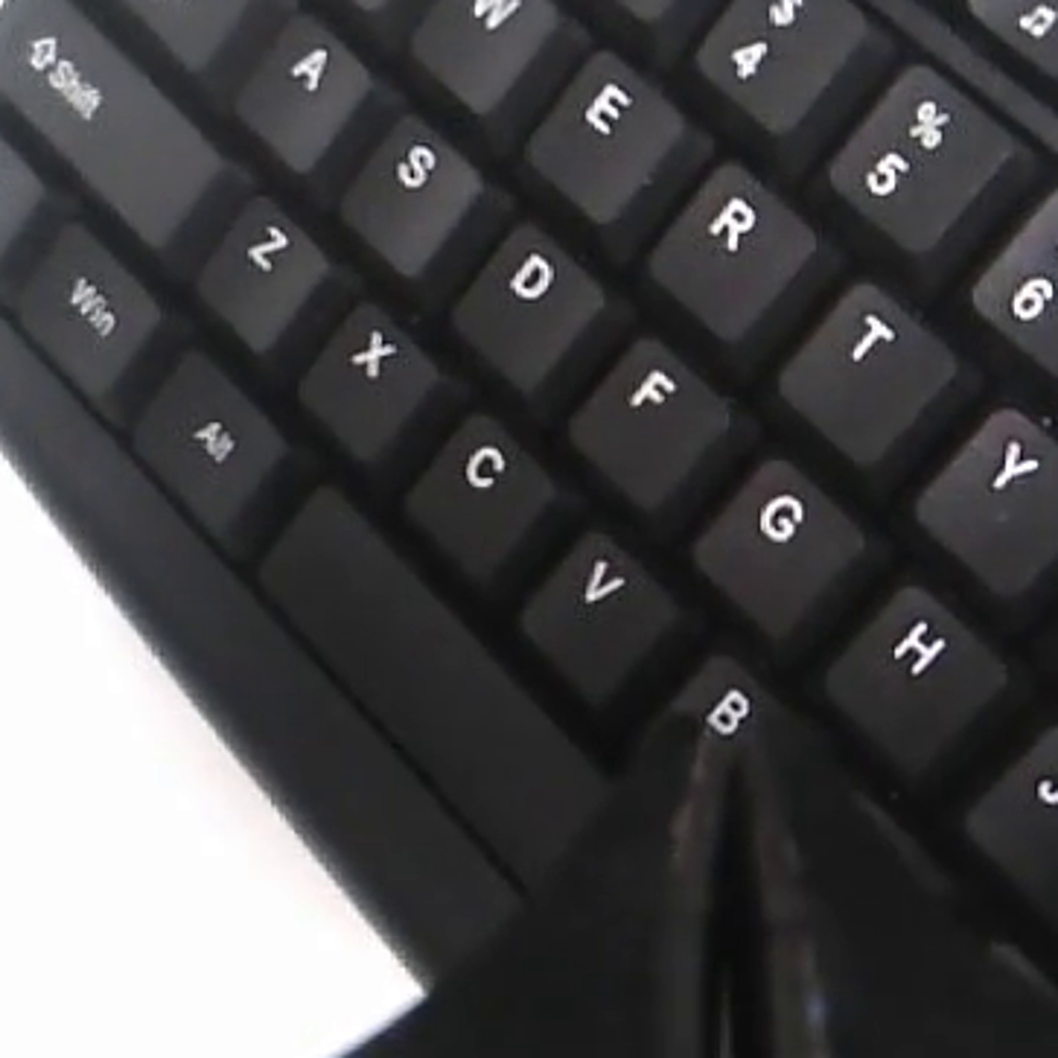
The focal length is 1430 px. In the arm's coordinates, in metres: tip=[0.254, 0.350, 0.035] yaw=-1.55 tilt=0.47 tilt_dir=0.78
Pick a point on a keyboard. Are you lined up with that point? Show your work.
Keyboard: pixel (983, 313)
Spot straight below the gripper: (813, 825)
Offset right in the image ≈ 0.016 m
Offset up in the image ≈ 0.052 m
Image right, in the arm's axes = (cos(yaw), sin(yaw)) = (cos(-1.55), sin(-1.55)) = (0.021, -1.000)
Image up, in the arm's axes = (-sin(yaw), cos(yaw)) = (1.000, 0.021)
Move = offset right * image right + offset up * image up = 0.016 * (0.021, -1.000) + 0.052 * (1.000, 0.021) = (0.052, -0.015) m
Goal = tip + move = (0.254, 0.350) + (0.052, -0.015) = (0.306, 0.335) m
Distance to move = sqrt(0.052^2 + (-0.015)^2) = 0.054 m
Lined up (within 0.02 m)? 0.054 >= 0.02, so no
